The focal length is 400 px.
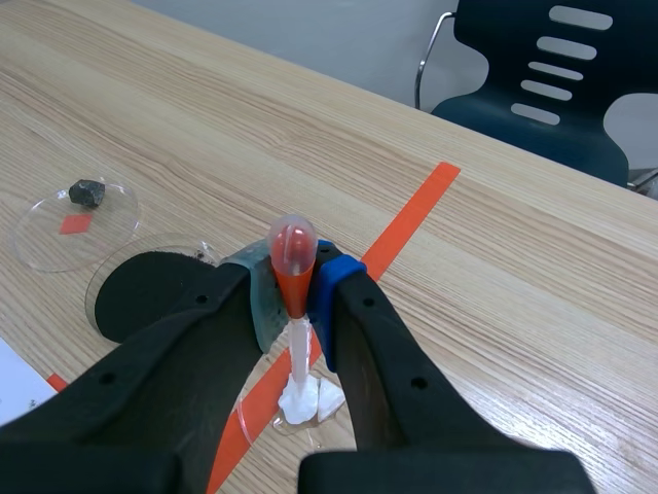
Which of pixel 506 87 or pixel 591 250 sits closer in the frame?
pixel 591 250

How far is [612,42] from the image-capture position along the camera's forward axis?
2.380 ft

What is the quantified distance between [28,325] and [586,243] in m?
0.402

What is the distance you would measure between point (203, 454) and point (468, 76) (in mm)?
1043

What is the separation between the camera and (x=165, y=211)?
0.321 m

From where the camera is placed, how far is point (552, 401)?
0.235 m

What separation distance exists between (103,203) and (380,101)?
11.17 inches

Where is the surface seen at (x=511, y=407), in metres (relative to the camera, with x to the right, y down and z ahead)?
(0.103, 0.094, 0.233)

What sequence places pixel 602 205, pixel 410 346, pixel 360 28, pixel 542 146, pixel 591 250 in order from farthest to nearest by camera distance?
1. pixel 360 28
2. pixel 542 146
3. pixel 602 205
4. pixel 591 250
5. pixel 410 346

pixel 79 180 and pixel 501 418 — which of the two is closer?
pixel 501 418

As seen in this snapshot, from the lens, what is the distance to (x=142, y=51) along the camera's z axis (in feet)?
1.579

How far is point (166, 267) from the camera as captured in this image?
0.931ft

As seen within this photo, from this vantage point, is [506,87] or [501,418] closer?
[501,418]

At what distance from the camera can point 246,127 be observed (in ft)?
1.289

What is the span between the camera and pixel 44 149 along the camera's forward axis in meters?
0.365

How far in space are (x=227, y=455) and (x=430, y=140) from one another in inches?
12.30

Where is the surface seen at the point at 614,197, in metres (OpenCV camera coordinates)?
(0.241, -0.041, 0.344)

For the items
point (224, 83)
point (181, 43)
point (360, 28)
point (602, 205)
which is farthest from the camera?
point (360, 28)

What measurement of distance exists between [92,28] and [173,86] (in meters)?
0.199

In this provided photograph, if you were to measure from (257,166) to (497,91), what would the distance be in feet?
2.479

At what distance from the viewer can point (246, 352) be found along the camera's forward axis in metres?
0.101

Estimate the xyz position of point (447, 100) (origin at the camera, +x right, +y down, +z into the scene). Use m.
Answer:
(0.263, -0.339, 0.938)

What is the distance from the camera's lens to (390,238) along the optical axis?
30.9 centimetres
